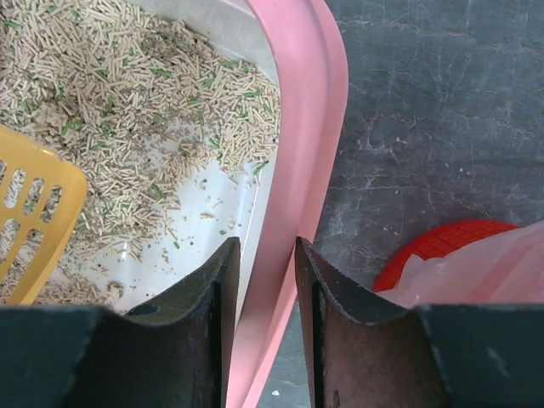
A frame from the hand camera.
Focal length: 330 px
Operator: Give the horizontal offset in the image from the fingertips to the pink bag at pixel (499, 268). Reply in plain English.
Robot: The lateral offset of the pink bag at pixel (499, 268) from the gripper fingertips is 103 mm right.
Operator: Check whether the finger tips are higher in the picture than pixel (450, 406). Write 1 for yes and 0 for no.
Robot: 1.
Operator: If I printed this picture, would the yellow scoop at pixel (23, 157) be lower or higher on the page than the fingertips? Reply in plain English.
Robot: The yellow scoop at pixel (23, 157) is higher in the picture.
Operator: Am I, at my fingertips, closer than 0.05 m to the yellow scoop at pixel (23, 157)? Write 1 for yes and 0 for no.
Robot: 0
